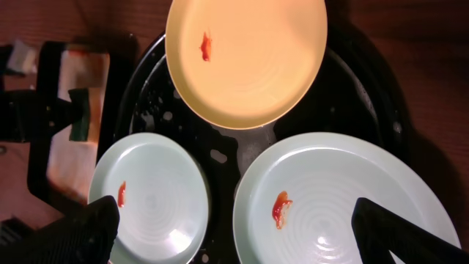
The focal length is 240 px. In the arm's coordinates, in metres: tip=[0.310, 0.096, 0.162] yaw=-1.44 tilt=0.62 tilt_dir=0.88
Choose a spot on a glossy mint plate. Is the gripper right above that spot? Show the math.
Glossy mint plate: at (331, 169)
Going straight down, the gripper lands at: (302, 168)
Gap right in the picture ≈ 0.027 m
Gap up in the picture ≈ 0.001 m
Picture right, in the arm's axes = (cos(yaw), sin(yaw)) = (cos(-1.44), sin(-1.44)) = (0.130, -0.991)
Picture up, in the arm's axes = (-sin(yaw), cos(yaw)) = (0.991, 0.130)
Move = gap right × picture right + gap up × picture up = 0.027 × (0.130, -0.991) + 0.001 × (0.991, 0.130) = (0.005, -0.027) m
New position = tip + move = (0.310, 0.096) + (0.005, -0.027) = (0.315, 0.069) m
Distance to move = √(0.005² + (-0.027)²) = 0.027 m
Lined up (within 0.02 m)? 0.027 ≥ 0.02, so no
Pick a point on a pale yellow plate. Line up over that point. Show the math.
Pale yellow plate: at (239, 89)
Going straight down, the gripper lands at: (302, 168)
Gap right in the picture ≈ -0.069 m
Gap up in the picture ≈ 0.084 m
Picture right, in the arm's axes = (cos(yaw), sin(yaw)) = (cos(-1.44), sin(-1.44)) = (0.130, -0.991)
Picture up, in the arm's axes = (-sin(yaw), cos(yaw)) = (0.991, 0.130)
Move = gap right × picture right + gap up × picture up = -0.069 × (0.130, -0.991) + 0.084 × (0.991, 0.130) = (0.074, 0.079) m
New position = tip + move = (0.310, 0.096) + (0.074, 0.079) = (0.384, 0.175) m
Distance to move = √(0.074² + 0.079²) = 0.108 m
Lined up before the move (within 0.02 m)? 0.108 ≥ 0.02, so no
